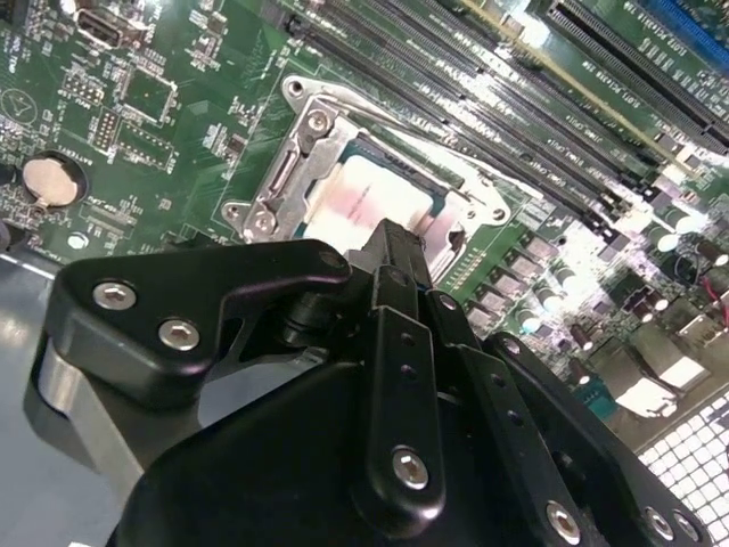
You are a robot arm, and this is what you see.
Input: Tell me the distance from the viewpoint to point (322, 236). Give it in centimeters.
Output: Approximately 18.4 centimeters
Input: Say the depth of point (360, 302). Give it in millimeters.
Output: Approximately 115 millimeters
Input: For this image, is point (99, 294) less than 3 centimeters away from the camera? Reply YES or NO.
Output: NO
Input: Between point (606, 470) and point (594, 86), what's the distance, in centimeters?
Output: Approximately 13.4 centimeters
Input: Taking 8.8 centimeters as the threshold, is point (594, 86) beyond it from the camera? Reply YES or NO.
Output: YES
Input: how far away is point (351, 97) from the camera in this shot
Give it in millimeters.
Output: Approximately 163 millimeters
